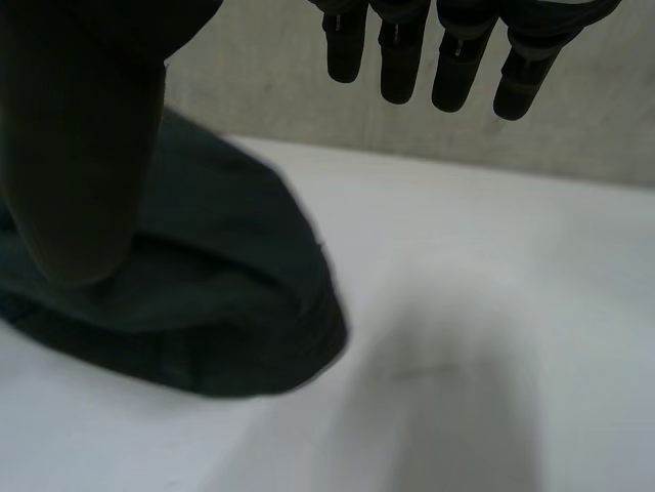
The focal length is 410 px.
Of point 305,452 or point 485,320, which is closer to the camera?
point 305,452

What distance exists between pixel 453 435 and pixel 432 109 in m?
0.570

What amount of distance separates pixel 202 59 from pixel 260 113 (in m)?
0.167

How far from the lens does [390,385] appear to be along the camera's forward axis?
22.4 cm

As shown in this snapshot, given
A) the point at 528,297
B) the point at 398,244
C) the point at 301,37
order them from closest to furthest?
the point at 528,297
the point at 398,244
the point at 301,37

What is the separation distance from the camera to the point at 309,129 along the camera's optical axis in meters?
0.773

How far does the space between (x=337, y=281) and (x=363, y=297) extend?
0.030 m

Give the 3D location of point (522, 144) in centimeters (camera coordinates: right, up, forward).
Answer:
(30.7, 15.2, 61.9)

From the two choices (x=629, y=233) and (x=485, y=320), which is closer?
(x=485, y=320)

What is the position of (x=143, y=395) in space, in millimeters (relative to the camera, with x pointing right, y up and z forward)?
(-100, -84, 221)

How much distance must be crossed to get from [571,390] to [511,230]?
0.735ft

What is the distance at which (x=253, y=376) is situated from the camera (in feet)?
0.720

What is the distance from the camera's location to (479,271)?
0.340 meters

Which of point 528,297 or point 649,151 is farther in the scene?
point 649,151

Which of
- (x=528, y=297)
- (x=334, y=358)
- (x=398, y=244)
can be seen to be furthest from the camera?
(x=398, y=244)

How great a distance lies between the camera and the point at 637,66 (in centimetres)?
52.4

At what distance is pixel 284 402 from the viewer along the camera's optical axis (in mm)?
213

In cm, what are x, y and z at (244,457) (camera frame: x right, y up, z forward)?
(-3.7, -9.9, 18.4)

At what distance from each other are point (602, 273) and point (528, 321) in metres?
0.117

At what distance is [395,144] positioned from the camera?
0.709 m

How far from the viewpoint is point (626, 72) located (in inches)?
20.89

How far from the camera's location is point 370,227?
0.416 m

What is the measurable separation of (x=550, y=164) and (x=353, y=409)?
562 mm
